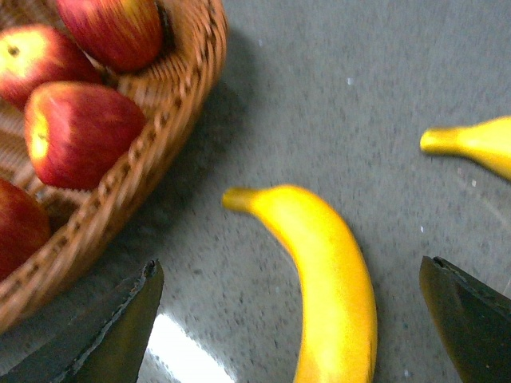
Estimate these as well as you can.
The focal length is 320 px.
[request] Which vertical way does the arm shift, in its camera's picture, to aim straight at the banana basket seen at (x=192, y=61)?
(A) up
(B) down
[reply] (A) up
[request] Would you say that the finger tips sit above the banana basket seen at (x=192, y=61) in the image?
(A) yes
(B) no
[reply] (B) no
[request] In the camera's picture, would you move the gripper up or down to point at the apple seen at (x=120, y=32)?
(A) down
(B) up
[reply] (B) up
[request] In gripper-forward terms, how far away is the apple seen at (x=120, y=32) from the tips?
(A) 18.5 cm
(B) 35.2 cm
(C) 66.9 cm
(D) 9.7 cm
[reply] (A) 18.5 cm
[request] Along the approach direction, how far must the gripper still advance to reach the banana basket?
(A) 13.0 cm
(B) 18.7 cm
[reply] (A) 13.0 cm
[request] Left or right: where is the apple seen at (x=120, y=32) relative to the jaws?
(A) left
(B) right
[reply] (A) left
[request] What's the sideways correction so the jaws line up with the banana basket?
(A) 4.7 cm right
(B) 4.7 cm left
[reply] (B) 4.7 cm left
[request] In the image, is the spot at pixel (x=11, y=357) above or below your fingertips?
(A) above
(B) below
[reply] (B) below
